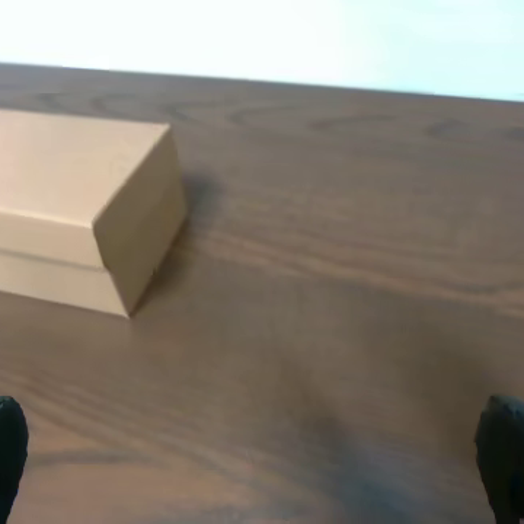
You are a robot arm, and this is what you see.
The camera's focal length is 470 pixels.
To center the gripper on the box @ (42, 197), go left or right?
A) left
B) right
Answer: A) left
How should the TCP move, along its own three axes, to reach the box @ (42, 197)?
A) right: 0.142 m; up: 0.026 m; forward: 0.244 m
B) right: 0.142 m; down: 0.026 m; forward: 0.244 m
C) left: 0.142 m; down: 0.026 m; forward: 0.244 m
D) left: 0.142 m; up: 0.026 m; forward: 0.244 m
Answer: C) left: 0.142 m; down: 0.026 m; forward: 0.244 m
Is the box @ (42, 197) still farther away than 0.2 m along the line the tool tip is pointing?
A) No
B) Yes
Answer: B) Yes
